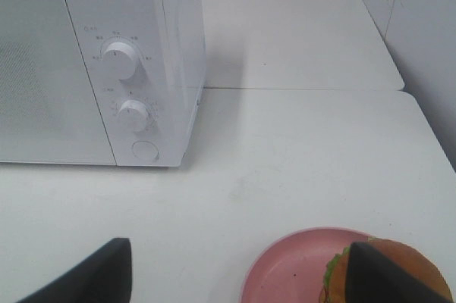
Prompt: How far ahead along the tool axis is the burger from the TCP? Write "n/a" for anything that's not in the picture.
Response: 16.5 cm.

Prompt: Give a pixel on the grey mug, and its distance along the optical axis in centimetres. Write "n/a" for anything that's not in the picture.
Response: n/a

